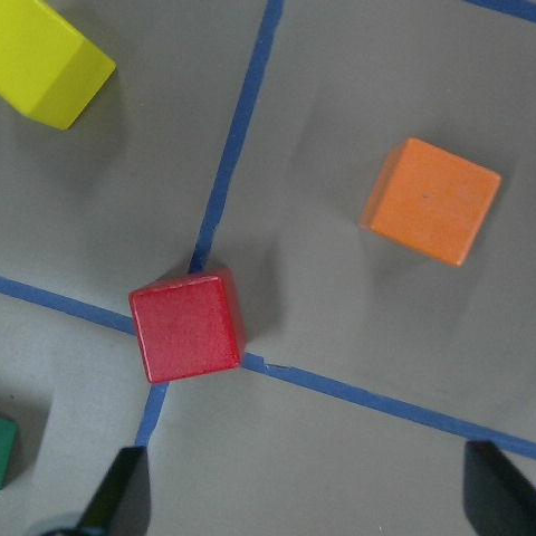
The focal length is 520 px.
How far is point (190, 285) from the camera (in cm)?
26.0
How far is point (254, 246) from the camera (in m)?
0.307
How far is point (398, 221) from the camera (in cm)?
25.3
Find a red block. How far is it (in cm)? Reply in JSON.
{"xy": [187, 317], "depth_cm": 26.1}
